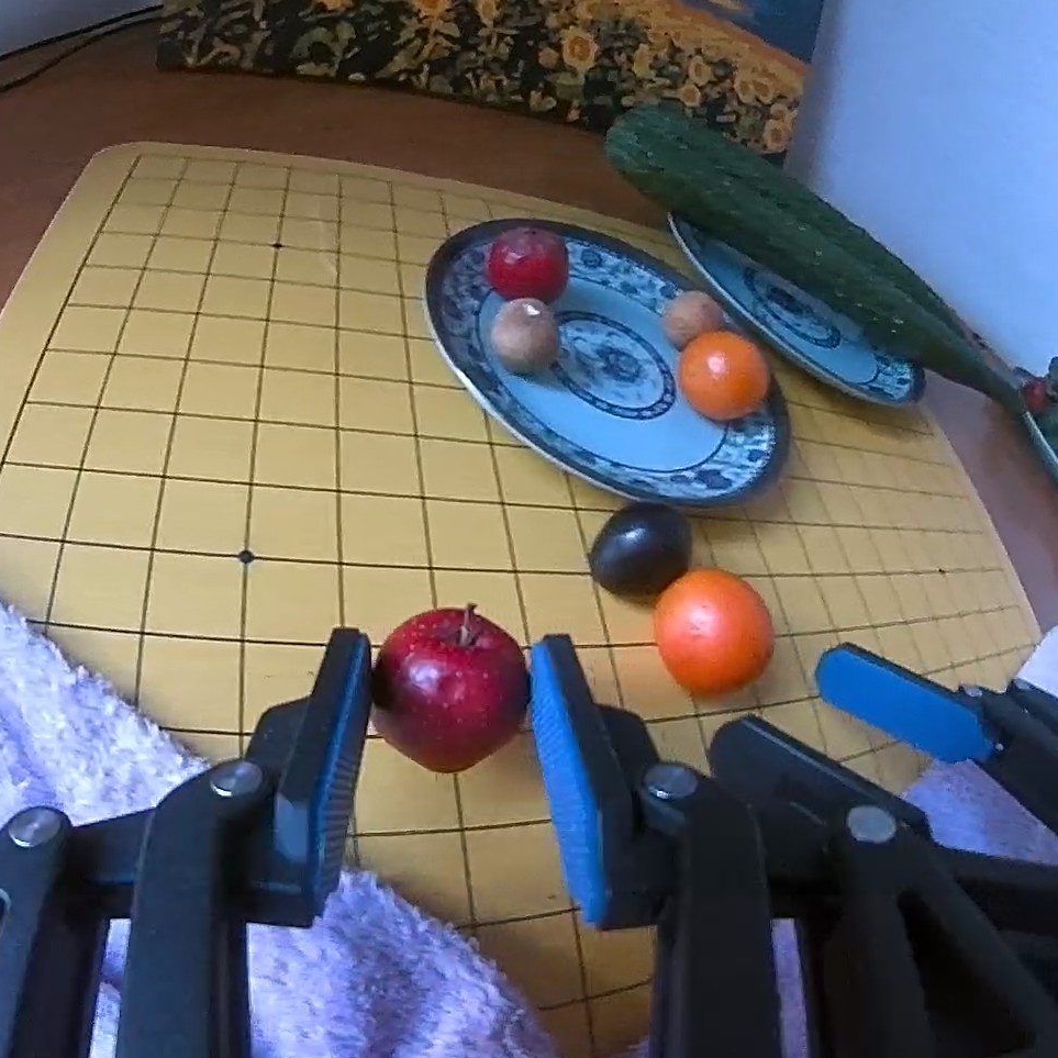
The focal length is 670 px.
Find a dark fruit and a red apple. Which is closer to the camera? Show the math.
Dark fruit: at (639, 553), depth ≈ 16.8 cm
Red apple: at (450, 677), depth ≈ 11.6 cm
Depths: 11.6 < 16.8
Closer: red apple
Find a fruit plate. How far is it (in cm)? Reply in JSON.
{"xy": [610, 414], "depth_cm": 22.4}
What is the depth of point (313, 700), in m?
0.096
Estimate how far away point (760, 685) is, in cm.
17.8
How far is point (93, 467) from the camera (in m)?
0.162
